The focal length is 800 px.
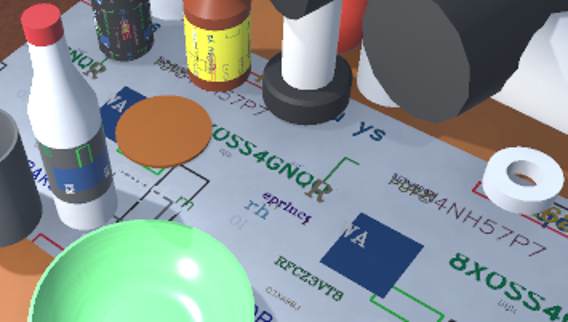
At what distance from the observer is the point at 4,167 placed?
66.4cm

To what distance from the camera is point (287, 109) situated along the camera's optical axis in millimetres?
829

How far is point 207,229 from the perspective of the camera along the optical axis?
752 mm

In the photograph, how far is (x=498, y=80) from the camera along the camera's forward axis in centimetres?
38.5

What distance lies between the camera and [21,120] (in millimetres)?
839

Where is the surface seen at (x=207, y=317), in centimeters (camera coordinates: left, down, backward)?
(6.5, 13.4, -68.1)

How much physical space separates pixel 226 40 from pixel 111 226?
23.9 cm

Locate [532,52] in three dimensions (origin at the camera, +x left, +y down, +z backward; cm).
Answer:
(-10.8, -4.8, -38.5)

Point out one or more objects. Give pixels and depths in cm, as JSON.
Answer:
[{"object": "bottle", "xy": [68, 125], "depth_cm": 64.3}]

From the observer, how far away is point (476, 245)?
2.468ft

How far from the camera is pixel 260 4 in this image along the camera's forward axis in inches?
38.39

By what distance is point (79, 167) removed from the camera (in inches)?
26.79
